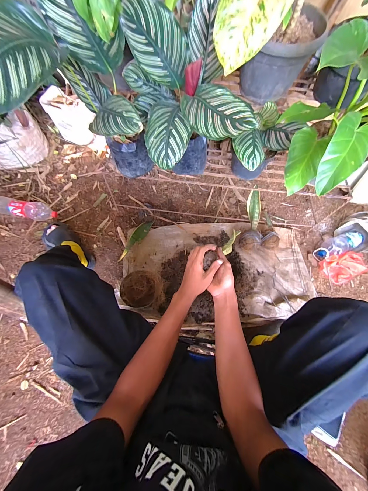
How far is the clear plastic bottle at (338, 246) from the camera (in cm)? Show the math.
Edge pixels: (312, 252), (364, 238)
Actual size ≈ 26.6 cm
Size in the image = √((364 - 312)² + (252 - 238)²) = 54 px
Focal length ≈ 200 px
Distance from the camera = focal length · actual size / size in the image = 200 · 26.6 / 54 = 98.5 cm
